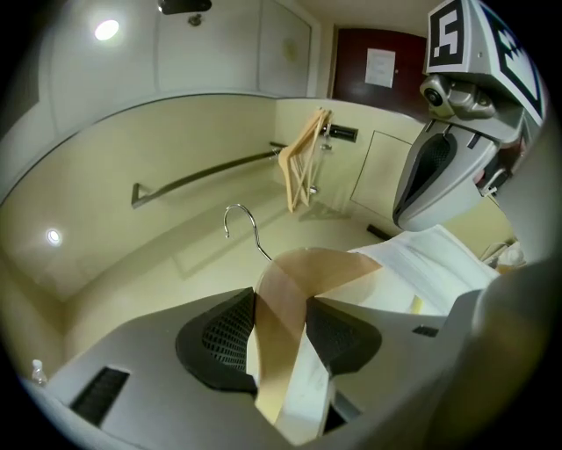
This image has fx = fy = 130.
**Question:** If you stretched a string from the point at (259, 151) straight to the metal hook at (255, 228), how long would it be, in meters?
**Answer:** 0.504

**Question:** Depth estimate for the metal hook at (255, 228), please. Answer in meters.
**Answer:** 0.638

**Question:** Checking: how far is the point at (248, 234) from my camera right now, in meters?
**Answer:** 0.629

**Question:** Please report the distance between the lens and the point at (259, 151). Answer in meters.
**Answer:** 0.778

